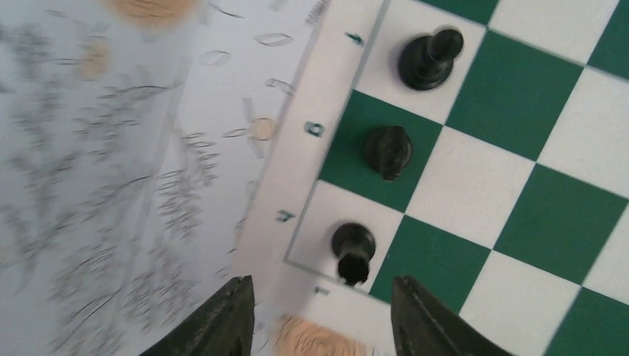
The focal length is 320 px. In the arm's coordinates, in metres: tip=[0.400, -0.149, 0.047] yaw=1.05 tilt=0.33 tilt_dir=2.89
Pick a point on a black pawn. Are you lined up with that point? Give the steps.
Black pawn: pixel (352, 239)
Where the gripper would land: (330, 250)
Offset right in the picture ~ 0.009 m
Offset up in the picture ~ 0.006 m
Picture right, in the arm's axes = (cos(yaw), sin(yaw)) = (cos(1.05), sin(1.05)) = (0.498, 0.867)
Picture up, in the arm's axes = (-sin(yaw), cos(yaw)) = (-0.867, 0.498)
Move = offset right * picture right + offset up * picture up = 0.009 * (0.498, 0.867) + 0.006 * (-0.867, 0.498) = (-0.001, 0.011) m
Target = tip + move = (0.400, -0.149) + (-0.001, 0.011) = (0.399, -0.138) m
Distance to move = sqrt((-0.001)**2 + 0.011**2) = 0.011 m
Lined up (within 0.02 m)? 0.011 < 0.02, so yes
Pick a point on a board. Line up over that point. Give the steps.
Board: pixel (496, 222)
Where the gripper would land: (330, 250)
Offset right in the picture ~ 0.065 m
Offset up in the picture ~ 0.012 m
Picture right, in the arm's axes = (cos(yaw), sin(yaw)) = (cos(1.05), sin(1.05)) = (0.498, 0.867)
Picture up, in the arm's axes = (-sin(yaw), cos(yaw)) = (-0.867, 0.498)
Move = offset right * picture right + offset up * picture up = 0.065 * (0.498, 0.867) + 0.012 * (-0.867, 0.498) = (0.022, 0.062) m
Target = tip + move = (0.400, -0.149) + (0.022, 0.062) = (0.422, -0.087) m
Distance to move = sqrt(0.022**2 + 0.062**2) = 0.066 m
Lined up before the move (within 0.02 m)? 0.066 >= 0.02, so no
